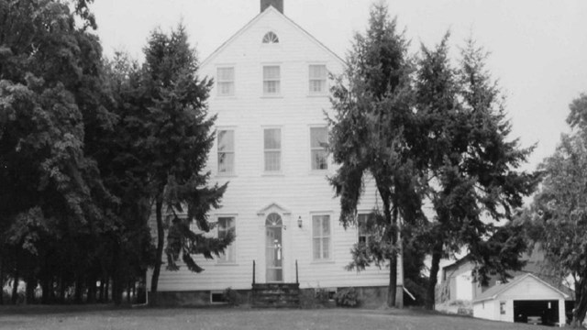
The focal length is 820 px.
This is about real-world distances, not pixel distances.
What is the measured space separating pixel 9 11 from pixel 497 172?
17.5m

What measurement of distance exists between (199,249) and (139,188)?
3.11 m

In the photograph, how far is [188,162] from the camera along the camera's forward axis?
29984mm

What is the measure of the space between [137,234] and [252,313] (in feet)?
22.3

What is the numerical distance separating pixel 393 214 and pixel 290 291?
561 cm

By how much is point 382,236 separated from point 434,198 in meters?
2.17

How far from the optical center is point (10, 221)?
27797 mm

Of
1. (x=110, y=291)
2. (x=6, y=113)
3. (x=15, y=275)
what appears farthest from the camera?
(x=110, y=291)

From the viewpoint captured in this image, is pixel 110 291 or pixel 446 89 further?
pixel 110 291

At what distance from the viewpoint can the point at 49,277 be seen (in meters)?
41.7

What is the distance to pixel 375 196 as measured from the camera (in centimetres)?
3322

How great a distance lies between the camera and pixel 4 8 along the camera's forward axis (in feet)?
89.9

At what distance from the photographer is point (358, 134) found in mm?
27453

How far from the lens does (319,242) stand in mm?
33875

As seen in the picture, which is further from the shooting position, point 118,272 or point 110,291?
point 110,291

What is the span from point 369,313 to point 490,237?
5.92 metres

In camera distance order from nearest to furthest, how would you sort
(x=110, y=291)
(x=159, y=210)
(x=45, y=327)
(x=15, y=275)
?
(x=45, y=327), (x=159, y=210), (x=15, y=275), (x=110, y=291)

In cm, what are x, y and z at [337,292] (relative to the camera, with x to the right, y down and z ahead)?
(180, 517, 3316)

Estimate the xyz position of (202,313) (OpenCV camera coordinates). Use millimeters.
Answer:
(-2755, 4472, 24750)

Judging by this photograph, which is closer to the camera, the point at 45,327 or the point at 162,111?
the point at 45,327

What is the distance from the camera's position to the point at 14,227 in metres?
26.4

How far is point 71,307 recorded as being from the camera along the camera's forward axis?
31.9 metres

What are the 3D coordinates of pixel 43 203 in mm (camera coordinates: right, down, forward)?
(-8632, 1346, 28312)
